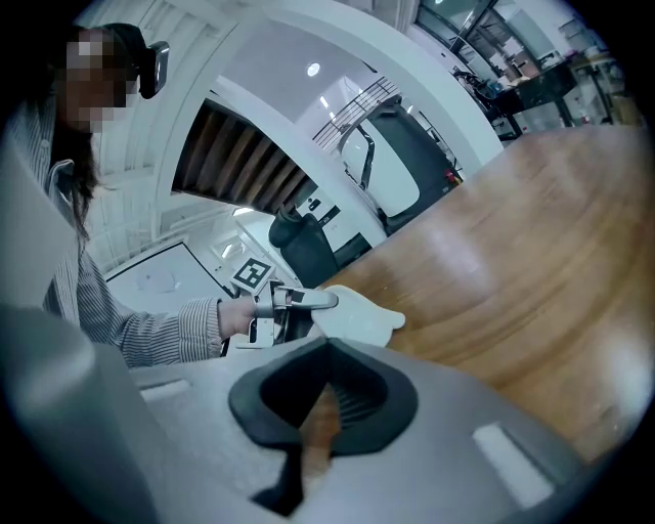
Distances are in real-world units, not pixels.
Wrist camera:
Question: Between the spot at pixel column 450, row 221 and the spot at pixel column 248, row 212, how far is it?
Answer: 395.3 centimetres

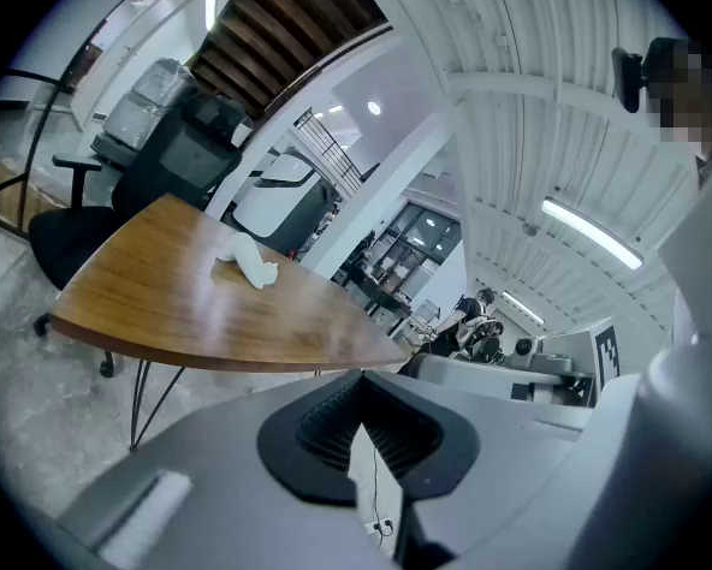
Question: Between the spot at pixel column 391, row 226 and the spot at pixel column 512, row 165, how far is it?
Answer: 518.8 centimetres

